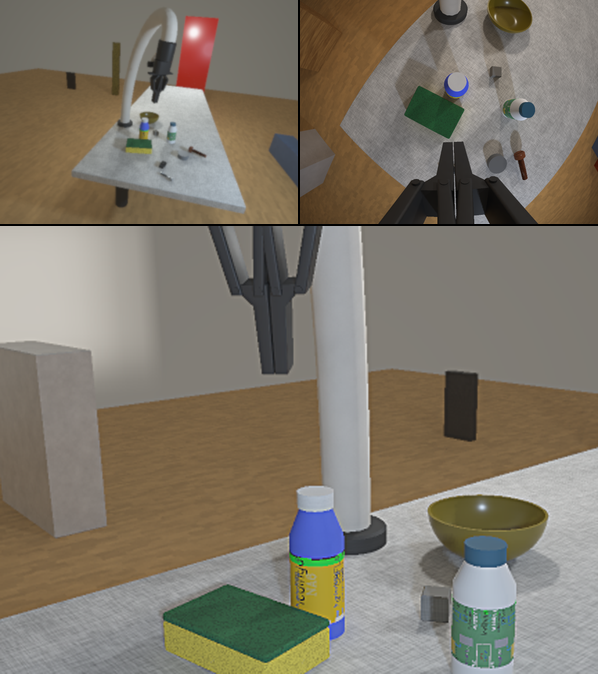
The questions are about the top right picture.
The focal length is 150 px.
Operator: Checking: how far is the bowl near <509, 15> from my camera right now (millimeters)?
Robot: Roughly 345 mm from the viewpoint.
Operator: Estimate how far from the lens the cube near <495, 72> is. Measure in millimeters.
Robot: 335 mm from the camera.
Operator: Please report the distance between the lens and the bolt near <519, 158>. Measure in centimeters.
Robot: 33.7 cm.
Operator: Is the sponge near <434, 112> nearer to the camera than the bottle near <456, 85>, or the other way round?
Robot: The closer one is the bottle.
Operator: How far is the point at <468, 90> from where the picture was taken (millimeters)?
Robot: The depth is 361 mm.
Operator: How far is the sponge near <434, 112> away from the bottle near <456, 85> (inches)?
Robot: Just about 4.4 in.
